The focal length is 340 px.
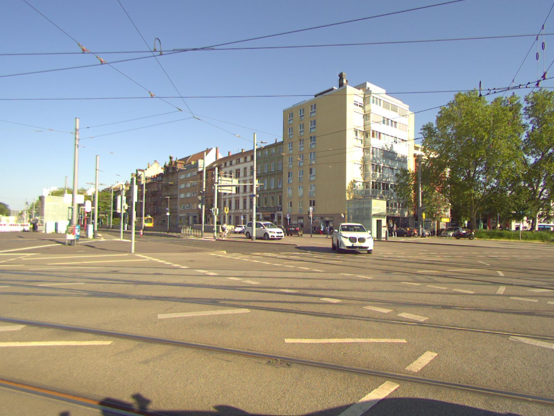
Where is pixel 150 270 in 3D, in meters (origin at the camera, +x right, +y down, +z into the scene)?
(-3.79, 1.81, 10.19)

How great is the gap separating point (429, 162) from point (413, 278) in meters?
43.9

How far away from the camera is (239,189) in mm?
76797

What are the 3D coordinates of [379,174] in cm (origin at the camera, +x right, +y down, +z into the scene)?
(1719, -530, 5716)

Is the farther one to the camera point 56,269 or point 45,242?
point 45,242

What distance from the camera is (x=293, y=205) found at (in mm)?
62601

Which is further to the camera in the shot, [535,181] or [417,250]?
[535,181]

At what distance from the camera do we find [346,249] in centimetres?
1975

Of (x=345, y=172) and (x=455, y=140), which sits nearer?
(x=455, y=140)

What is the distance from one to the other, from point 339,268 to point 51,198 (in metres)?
40.8

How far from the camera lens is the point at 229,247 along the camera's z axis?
66.9 ft

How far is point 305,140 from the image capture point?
199 feet

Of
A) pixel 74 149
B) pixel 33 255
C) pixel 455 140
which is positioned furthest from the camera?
pixel 455 140

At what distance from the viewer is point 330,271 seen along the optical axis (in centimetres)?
1044

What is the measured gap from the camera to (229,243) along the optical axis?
79.5ft

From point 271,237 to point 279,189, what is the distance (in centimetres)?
3471

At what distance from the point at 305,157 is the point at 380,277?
52.1 metres

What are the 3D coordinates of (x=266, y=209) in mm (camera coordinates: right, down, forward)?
(-2113, 321, 69013)

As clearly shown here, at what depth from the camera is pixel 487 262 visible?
45.0 feet

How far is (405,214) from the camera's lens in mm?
64832

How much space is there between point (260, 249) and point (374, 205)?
2133cm

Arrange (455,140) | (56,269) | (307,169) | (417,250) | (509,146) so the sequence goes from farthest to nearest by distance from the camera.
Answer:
(307,169) > (455,140) > (509,146) > (417,250) > (56,269)

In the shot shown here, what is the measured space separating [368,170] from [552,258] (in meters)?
40.4
